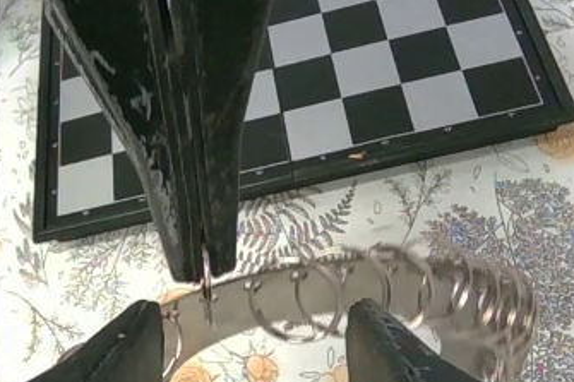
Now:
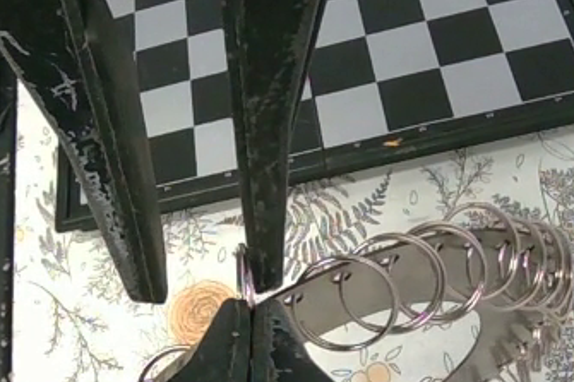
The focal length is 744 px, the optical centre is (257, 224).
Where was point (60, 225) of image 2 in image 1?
[38, 235]
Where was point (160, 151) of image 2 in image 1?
[125, 165]
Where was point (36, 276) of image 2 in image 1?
[14, 286]
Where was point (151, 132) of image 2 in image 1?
[117, 147]
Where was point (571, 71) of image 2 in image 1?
[523, 87]
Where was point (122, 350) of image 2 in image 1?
hidden
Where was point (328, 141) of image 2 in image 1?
[295, 154]
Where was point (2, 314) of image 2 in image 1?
out of view
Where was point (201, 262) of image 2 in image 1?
hidden
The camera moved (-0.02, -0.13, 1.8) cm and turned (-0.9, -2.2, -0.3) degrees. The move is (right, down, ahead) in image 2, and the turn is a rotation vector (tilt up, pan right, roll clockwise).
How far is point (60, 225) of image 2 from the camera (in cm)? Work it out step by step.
In image 1: (38, 235)
Lens distortion: small
Corrected for the turn = (38, 235) rotated by (0.9, 2.2, 0.3) degrees = (69, 222)
Parallax in x = 69 - 60 = 9 px, too small to triangulate
Depth by eye ~ 42.6 cm
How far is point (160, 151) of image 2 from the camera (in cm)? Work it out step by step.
In image 1: (125, 165)
Lens distortion: small
Corrected for the turn = (125, 165) rotated by (0.9, 2.2, 0.3) degrees = (154, 153)
Parallax in x = 154 - 160 = -6 px, too small to triangulate
Depth by eye ~ 43.3 cm
